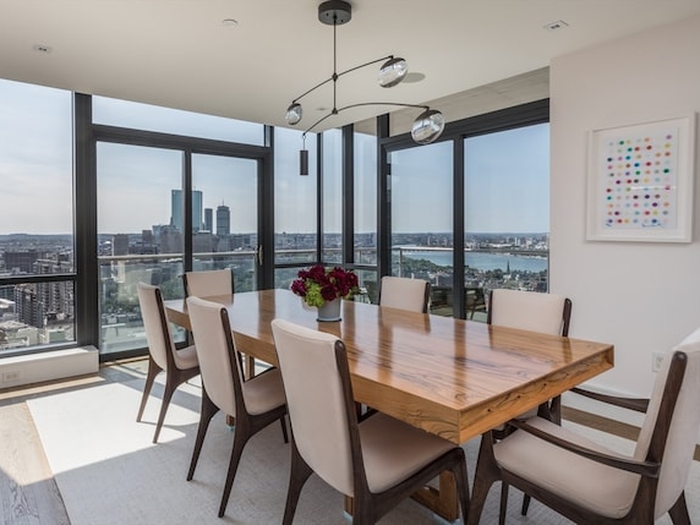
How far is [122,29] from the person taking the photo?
286cm

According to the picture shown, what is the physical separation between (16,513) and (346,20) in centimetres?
303

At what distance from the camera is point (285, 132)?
5.76 meters

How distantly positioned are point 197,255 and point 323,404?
4.00 m

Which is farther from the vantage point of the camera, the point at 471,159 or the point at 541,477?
the point at 471,159

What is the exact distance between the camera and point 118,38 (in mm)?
2979

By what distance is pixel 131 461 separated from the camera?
8.60ft

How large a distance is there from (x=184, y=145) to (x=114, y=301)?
5.83ft

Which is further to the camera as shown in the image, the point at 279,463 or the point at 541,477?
the point at 279,463

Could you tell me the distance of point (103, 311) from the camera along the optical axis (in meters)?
4.61

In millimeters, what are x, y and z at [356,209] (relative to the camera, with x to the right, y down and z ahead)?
(80, -638, 5710)

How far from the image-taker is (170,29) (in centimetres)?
288

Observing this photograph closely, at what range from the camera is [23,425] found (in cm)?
311

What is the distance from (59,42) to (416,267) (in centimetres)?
357

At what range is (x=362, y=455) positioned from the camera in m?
1.63

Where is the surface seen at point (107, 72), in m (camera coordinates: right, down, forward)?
(-1.86, -1.45, 3.56)

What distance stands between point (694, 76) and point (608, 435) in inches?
88.6

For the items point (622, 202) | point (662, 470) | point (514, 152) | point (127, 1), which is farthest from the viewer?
point (514, 152)

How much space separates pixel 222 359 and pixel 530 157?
9.87 ft

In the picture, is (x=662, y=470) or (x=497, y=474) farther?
(x=497, y=474)

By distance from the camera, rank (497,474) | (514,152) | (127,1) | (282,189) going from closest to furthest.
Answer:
(497,474)
(127,1)
(514,152)
(282,189)

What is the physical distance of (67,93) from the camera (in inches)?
171

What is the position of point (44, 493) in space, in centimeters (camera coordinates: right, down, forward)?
(-151, 114, 230)
